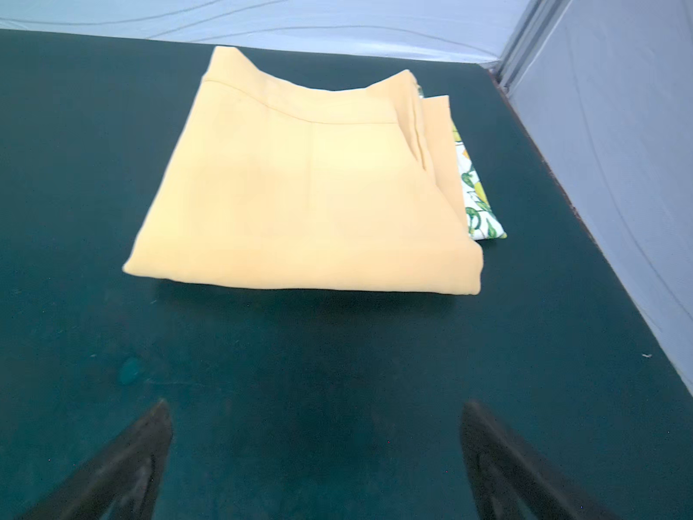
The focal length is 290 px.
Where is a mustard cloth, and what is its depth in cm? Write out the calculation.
Location: (309, 192)
Opposite edges: (170, 160), (462, 192)
Size in the image = √((462 − 170)² + (192 − 160)²) = 294 px
Physical size ≈ 24.0 cm
Depth = focal length × physical size ÷ size in the image = 290 × 24.0 ÷ 294 = 23.7 cm
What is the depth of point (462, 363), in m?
0.208
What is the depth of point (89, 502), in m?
0.061
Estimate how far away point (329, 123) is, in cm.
26.3
